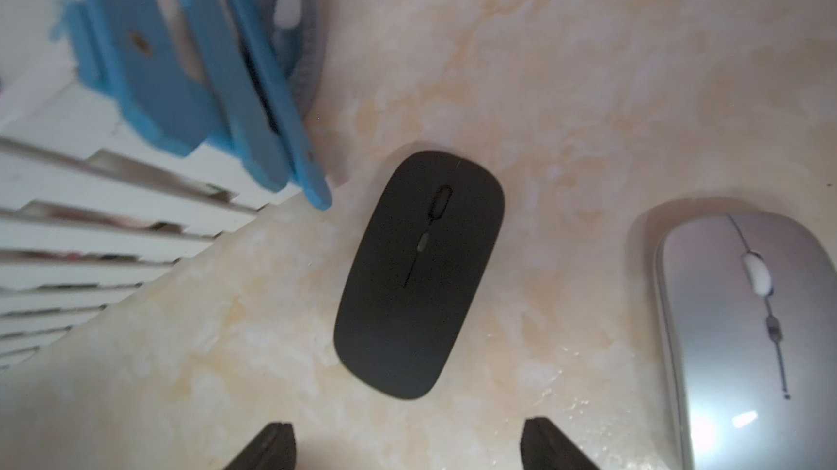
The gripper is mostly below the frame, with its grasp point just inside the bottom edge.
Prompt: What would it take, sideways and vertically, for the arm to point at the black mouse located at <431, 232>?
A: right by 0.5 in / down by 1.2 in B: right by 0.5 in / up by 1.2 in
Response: B

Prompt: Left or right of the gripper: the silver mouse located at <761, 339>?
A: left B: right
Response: B

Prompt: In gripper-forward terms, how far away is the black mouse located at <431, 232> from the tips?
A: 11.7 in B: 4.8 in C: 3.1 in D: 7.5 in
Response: C

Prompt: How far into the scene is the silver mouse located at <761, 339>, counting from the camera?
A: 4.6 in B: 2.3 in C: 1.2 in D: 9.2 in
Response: A

